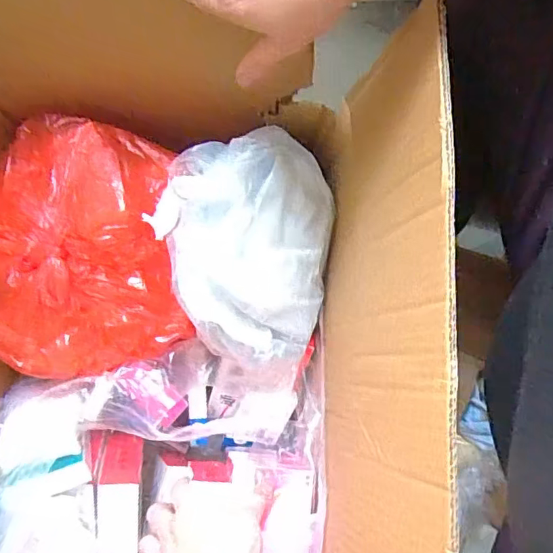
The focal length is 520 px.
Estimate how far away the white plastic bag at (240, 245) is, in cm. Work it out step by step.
Edges: (258, 128), (257, 365)
Real span ~ 22.8 cm
Span in the image = sqrt((258 - 257)**2 + (365 - 128)**2) = 237 px
Depth = focal length * real span / span in the image = 520 * 22.8 / 237 = 50.0 cm
